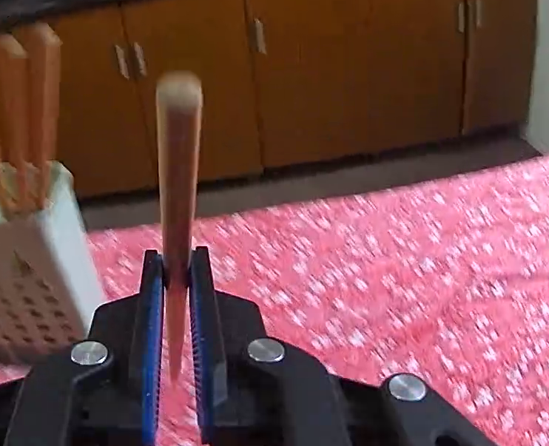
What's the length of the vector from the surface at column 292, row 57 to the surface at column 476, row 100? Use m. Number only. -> 0.77
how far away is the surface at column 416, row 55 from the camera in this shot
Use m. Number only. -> 1.46
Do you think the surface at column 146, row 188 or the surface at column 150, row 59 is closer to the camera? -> surface at column 150, row 59
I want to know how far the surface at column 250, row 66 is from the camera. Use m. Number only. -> 1.38
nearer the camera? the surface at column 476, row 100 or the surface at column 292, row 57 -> surface at column 292, row 57
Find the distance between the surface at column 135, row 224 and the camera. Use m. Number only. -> 1.50
